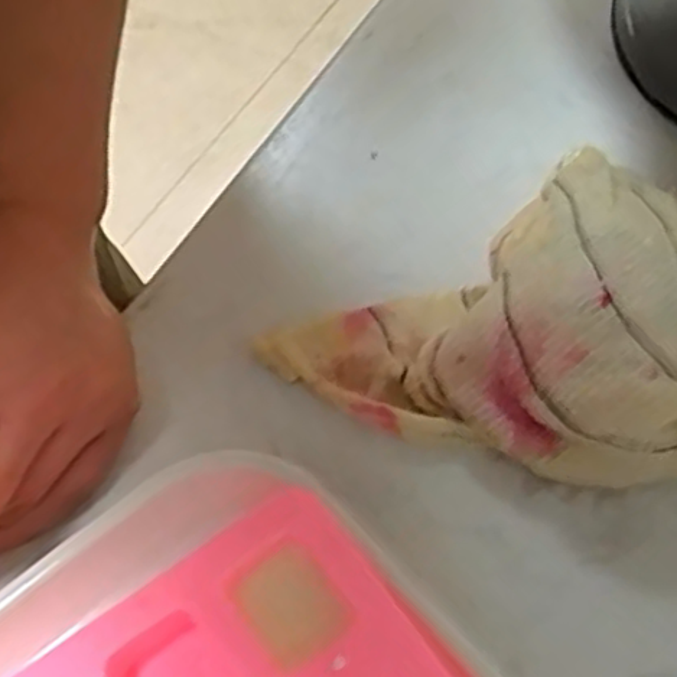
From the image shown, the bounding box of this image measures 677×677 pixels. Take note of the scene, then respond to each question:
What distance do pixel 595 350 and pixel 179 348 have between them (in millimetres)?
159

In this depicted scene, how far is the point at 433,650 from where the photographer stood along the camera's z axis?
0.26 m

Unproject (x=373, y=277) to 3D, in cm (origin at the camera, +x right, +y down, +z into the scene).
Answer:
(1.4, -2.4, 35.4)

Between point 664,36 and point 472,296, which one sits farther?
point 664,36

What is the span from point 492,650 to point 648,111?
10.25 inches

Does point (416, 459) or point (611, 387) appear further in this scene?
point (416, 459)

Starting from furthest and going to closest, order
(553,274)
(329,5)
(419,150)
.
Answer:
(329,5), (419,150), (553,274)

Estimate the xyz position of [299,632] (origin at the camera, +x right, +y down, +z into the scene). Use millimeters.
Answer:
(-12, 88, 260)

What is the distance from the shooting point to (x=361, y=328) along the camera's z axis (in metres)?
0.34

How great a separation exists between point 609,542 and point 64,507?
7.34 inches

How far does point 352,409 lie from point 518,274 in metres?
0.08

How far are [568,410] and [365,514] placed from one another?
0.08m

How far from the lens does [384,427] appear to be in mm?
315

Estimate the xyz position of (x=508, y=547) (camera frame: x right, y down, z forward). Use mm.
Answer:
(58, 72, 295)

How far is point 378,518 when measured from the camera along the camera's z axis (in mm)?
296

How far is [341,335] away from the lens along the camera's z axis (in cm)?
34.1

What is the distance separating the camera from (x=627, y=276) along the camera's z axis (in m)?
0.29

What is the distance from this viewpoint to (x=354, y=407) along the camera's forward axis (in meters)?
0.32

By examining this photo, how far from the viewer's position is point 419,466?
0.31 meters

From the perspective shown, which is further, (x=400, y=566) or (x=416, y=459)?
(x=416, y=459)

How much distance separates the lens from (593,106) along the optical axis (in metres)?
0.40

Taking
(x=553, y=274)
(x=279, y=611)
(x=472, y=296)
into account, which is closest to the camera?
(x=279, y=611)
